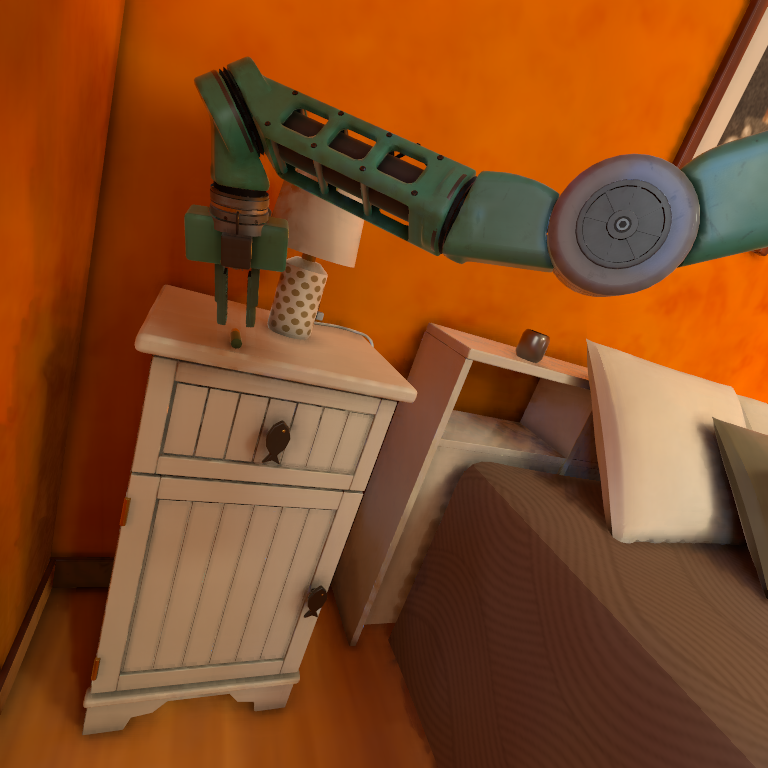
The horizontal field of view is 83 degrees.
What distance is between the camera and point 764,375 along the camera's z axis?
153.9 cm

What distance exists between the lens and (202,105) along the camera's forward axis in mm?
708

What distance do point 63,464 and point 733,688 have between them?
43.87 inches

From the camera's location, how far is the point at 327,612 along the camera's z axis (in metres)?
1.112

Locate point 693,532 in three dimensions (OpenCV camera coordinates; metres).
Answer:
(0.601, 0.288, 0.845)

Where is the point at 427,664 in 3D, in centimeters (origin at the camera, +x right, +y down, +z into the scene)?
(9.0, 57.9, 89.8)

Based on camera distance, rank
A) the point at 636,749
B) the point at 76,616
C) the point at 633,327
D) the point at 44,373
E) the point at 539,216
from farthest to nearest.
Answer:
the point at 633,327, the point at 76,616, the point at 44,373, the point at 636,749, the point at 539,216

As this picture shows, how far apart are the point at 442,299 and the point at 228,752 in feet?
3.150

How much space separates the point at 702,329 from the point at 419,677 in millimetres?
1265

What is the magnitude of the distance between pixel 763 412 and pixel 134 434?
152.7cm

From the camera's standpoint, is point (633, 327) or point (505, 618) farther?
point (633, 327)

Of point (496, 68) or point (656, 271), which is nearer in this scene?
point (656, 271)

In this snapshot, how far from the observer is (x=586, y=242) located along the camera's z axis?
1.058ft

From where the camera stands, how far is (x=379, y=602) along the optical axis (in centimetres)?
102.6

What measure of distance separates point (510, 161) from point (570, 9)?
0.282 m

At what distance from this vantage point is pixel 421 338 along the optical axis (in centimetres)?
101.3

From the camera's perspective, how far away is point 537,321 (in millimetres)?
1108

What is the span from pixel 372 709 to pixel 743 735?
0.688m

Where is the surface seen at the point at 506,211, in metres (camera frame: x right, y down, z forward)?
(0.099, -0.139, 0.350)

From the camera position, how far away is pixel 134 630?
0.677 metres

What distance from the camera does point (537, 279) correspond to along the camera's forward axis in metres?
1.058

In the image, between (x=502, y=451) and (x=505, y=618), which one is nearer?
(x=505, y=618)

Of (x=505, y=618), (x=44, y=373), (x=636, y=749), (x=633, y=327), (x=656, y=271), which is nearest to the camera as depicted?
(x=656, y=271)
